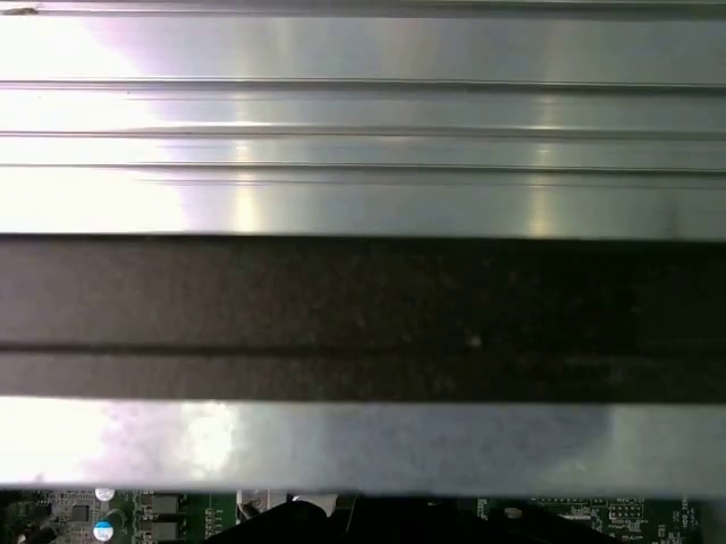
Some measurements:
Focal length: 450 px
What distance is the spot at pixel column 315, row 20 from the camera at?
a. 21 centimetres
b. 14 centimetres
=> a
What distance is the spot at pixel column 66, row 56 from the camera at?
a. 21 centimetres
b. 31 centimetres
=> a
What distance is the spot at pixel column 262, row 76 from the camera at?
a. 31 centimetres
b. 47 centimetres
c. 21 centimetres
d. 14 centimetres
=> c
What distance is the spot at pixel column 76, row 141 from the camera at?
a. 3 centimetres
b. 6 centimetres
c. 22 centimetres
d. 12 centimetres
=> c
